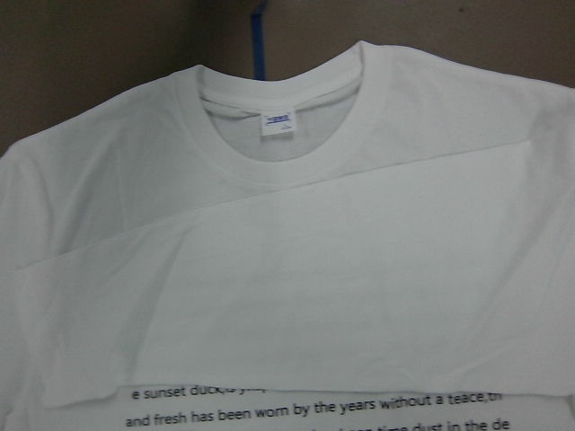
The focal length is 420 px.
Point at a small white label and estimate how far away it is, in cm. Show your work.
Location: (278, 121)
Opposite edges: (261, 124), (294, 120)
Apparent span = √((294 − 261)² + (124 − 120)²) = 33 px
True span ≈ 3.0 cm
Distance = focal length × true span ÷ apparent span = 420 × 3.0 ÷ 33 = 38.2 cm
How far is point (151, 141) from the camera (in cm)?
37.8
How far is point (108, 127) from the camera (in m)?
0.382
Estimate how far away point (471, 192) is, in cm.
35.9
